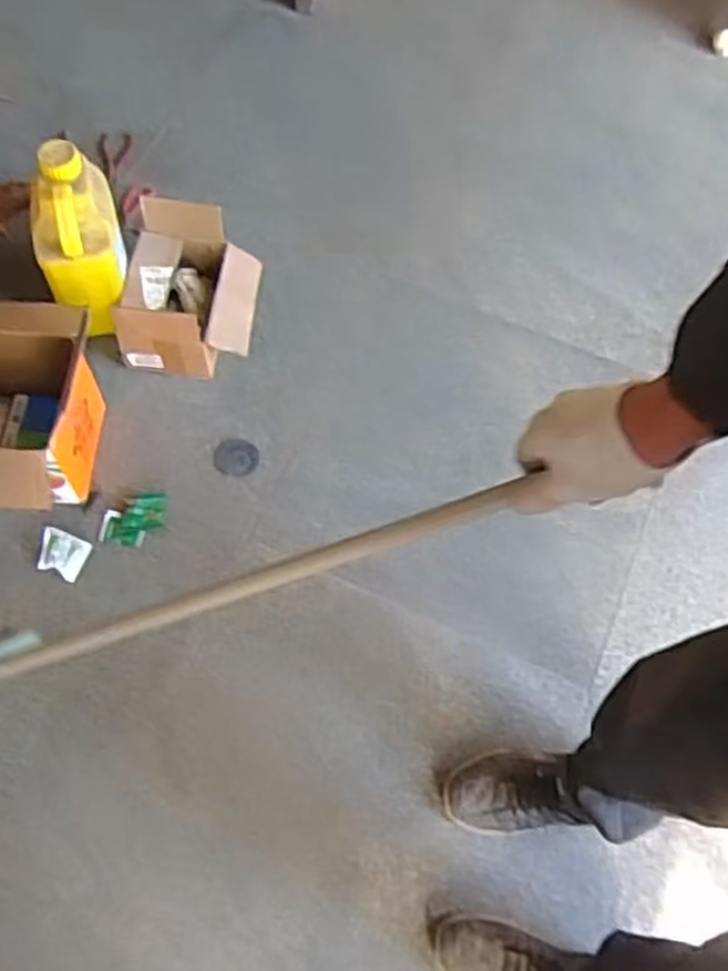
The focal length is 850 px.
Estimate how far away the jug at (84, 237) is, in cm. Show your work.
Endpoints: (54, 138), (99, 336)
True size ~ 34.8 cm
Size in the image = sqrt((99 - 54)**2 + (336 - 138)**2) = 203 px
Distance = focal length * true size / size in the image = 850 * 34.8 / 203 = 145.7 cm
